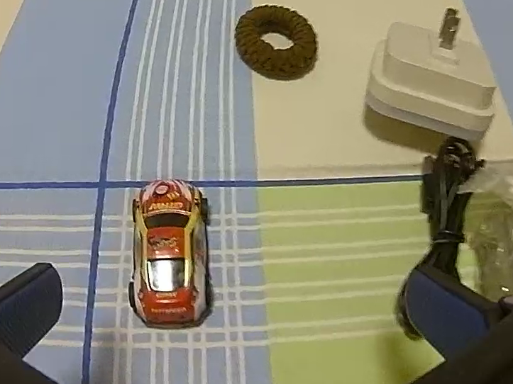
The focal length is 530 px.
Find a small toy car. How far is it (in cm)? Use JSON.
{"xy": [169, 289], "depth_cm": 19.5}
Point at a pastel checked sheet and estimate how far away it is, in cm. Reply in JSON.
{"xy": [79, 68], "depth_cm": 28.4}
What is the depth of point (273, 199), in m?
0.24
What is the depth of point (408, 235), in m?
0.23
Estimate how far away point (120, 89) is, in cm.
27.6
